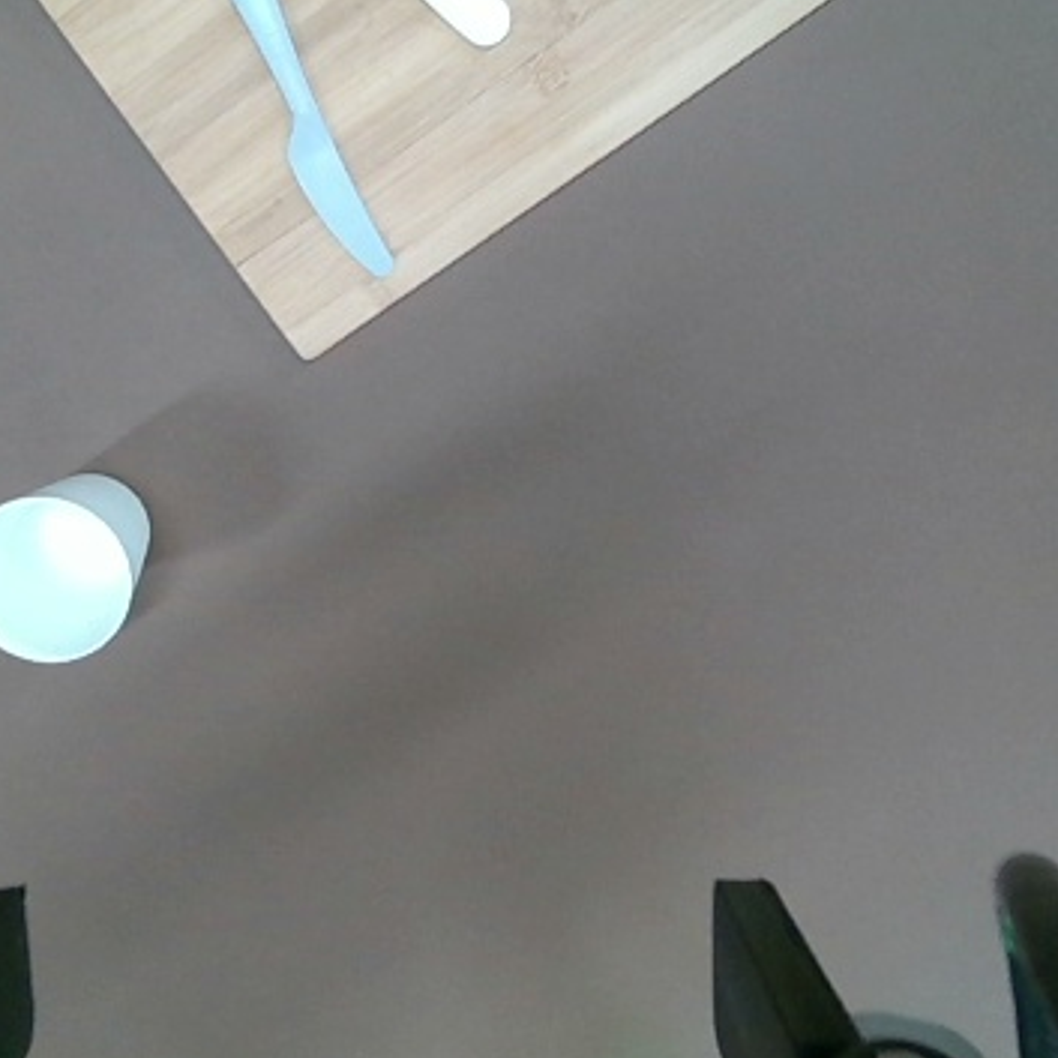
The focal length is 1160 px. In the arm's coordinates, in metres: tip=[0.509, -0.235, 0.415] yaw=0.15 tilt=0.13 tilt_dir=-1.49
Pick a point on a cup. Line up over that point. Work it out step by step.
Cup: at (52, 561)
Going straight down, the gripper lands at: (424, 389)
Error right in the image ≈ -0.164 m
Error up in the image ≈ -0.063 m
Image right, in the arm's axes = (cos(yaw), sin(yaw)) = (cos(0.15), sin(0.15)) = (0.989, 0.149)
Image up, in the arm's axes = (-sin(yaw), cos(yaw)) = (-0.149, 0.989)
Move = error right × image right + error up × image up = -0.164 × (0.989, 0.149) + (-0.063) × (-0.149, 0.989) = (-0.153, -0.087) m
Goal = tip + move = (0.509, -0.235) + (-0.153, -0.087) = (0.356, -0.322) m
Distance to move = √((-0.153)² + (-0.087)²) = 0.176 m
Lined up before moving (within 0.02 m)? 0.176 ≥ 0.02, so no
